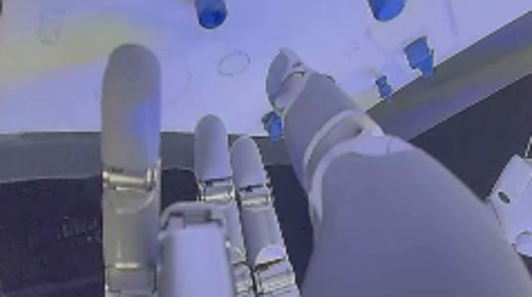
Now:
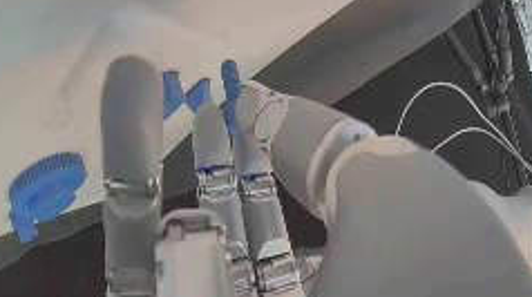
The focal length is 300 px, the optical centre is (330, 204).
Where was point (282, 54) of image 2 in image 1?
[468, 49]
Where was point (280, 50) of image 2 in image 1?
[469, 45]
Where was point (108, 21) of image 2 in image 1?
out of view
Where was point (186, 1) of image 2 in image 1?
out of view
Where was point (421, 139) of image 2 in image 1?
out of view
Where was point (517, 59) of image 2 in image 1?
out of view
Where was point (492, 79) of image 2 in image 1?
out of view
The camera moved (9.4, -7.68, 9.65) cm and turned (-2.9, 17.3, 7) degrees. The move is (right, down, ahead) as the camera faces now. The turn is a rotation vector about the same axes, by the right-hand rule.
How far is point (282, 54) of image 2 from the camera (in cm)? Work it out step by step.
In image 1: (468, 49)
Lens distortion: too large to triangulate
Depth ≈ 27.5 cm
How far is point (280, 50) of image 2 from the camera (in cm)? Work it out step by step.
In image 1: (469, 45)
Lens distortion: too large to triangulate
Depth ≈ 26.1 cm
